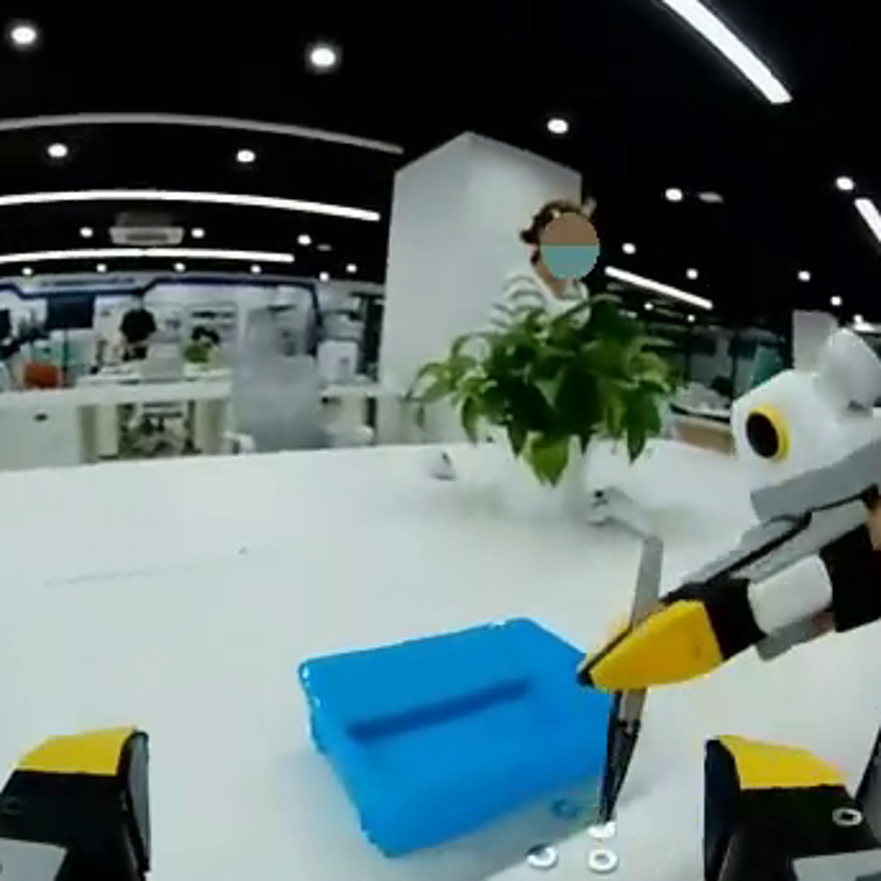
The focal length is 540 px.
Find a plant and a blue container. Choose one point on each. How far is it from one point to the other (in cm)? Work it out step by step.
Plant: pixel (564, 377), depth: about 69.5 cm
Blue container: pixel (444, 733), depth: about 31.5 cm
Offset across the image: about 33.9 cm
Depth offset = 69.5 - 31.5 = 38.0 cm
Straight-line distance = sqrt(offset across the image^2 + depth offset^2) = sqrt(33.9^2 + 38.0^2) = 50.9 cm
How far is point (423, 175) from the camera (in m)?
3.274
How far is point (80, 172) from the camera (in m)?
3.283
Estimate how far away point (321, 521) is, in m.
0.730
